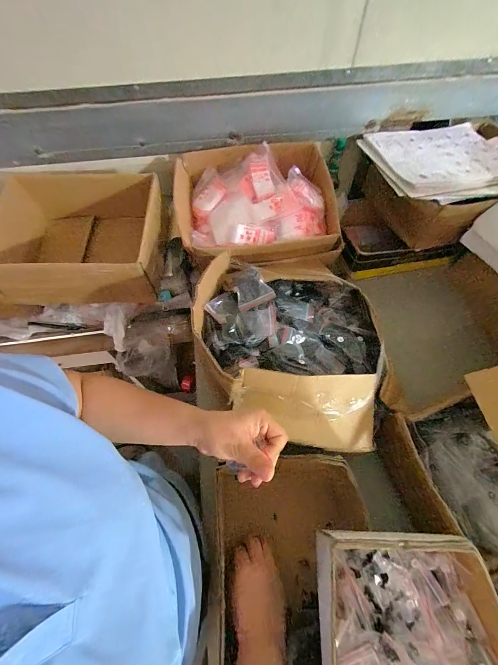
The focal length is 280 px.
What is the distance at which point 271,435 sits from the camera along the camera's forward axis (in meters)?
0.345

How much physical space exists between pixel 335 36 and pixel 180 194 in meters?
0.420

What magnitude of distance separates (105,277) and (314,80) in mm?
570

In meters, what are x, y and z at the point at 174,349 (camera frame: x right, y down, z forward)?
(-0.207, 0.046, 0.783)

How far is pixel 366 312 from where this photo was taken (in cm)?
56.9

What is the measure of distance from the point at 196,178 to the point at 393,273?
547mm

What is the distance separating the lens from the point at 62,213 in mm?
674

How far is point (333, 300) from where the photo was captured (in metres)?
0.578

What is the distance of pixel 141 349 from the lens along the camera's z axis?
755 mm

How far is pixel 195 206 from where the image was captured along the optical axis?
2.142 feet

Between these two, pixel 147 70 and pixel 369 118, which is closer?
pixel 147 70

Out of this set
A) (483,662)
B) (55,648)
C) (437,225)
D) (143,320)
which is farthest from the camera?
(143,320)

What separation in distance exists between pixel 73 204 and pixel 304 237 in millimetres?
543

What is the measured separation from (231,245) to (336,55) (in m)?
0.438

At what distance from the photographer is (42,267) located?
0.508 metres

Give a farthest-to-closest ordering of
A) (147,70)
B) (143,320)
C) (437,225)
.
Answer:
(143,320), (437,225), (147,70)

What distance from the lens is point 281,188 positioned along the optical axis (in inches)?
24.30

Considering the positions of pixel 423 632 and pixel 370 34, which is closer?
pixel 423 632

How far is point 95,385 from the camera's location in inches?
15.53

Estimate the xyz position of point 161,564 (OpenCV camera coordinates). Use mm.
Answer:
(-85, 223, 275)

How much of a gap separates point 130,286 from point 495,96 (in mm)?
939

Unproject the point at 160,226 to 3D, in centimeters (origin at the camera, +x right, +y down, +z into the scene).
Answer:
(-19.3, -23.3, 62.0)
